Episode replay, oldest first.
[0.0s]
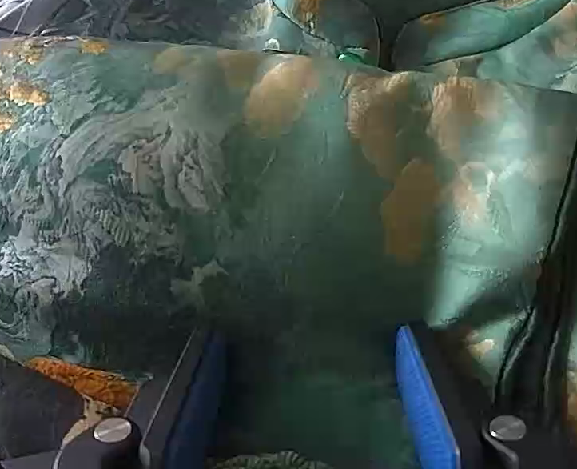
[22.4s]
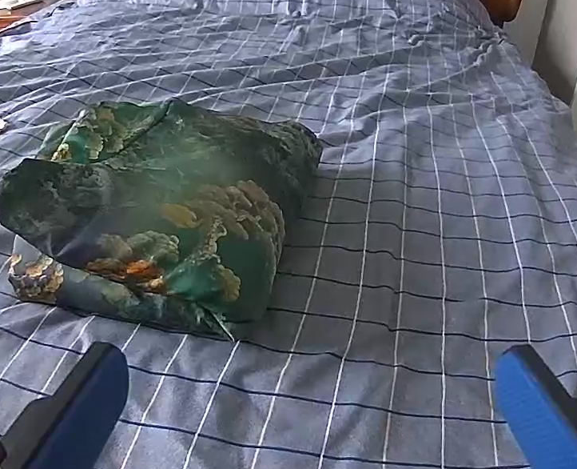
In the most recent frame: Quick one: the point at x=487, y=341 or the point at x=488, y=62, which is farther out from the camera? point at x=488, y=62
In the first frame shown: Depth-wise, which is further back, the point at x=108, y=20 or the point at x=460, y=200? point at x=108, y=20
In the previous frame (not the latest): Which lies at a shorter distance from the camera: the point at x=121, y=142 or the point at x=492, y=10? point at x=121, y=142
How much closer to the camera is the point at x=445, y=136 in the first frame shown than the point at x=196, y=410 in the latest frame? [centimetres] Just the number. 25.6
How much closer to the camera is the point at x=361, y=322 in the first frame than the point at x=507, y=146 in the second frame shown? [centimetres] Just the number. 68.3
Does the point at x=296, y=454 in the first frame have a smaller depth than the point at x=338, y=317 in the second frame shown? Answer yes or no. yes
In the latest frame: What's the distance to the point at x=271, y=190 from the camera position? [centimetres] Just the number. 50.2
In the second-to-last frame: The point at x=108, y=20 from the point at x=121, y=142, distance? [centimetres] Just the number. 11.7
